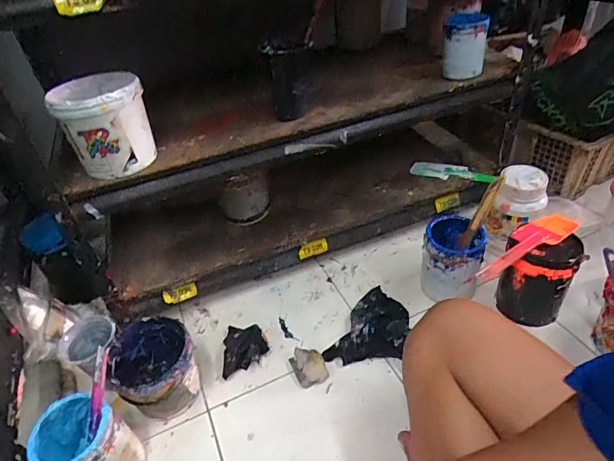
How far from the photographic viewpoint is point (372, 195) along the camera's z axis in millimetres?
925

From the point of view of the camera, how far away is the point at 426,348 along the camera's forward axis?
498 mm

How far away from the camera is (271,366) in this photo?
0.74m

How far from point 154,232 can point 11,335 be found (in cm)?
27.2

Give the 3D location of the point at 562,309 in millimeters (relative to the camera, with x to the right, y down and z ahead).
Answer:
(451, 139, 745)

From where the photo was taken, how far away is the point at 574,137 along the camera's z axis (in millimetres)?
871

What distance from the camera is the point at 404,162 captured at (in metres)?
0.94

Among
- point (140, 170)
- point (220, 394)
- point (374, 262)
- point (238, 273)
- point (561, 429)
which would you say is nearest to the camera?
point (561, 429)

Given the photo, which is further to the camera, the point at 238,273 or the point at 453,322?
the point at 238,273

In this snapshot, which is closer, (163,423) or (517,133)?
(163,423)

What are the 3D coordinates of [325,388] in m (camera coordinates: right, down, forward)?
(0.030, 0.259, 0.691)

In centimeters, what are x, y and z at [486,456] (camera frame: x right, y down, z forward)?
(13.8, 17.4, 32.4)

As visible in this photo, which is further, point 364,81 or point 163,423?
point 364,81

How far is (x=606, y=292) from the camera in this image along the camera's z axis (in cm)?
63.6

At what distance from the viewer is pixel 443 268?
73.9 cm

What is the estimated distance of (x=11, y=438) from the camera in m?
0.54

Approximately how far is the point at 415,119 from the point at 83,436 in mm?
745

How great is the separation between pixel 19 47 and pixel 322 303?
2.393 feet

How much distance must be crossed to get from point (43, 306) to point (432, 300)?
69.8 centimetres

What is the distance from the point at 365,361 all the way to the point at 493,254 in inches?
14.79

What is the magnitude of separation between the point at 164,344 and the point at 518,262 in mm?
599

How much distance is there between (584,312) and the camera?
74.0 cm

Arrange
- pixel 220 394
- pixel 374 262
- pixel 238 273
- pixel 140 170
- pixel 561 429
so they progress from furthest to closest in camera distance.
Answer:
pixel 374 262 > pixel 238 273 > pixel 220 394 > pixel 140 170 > pixel 561 429
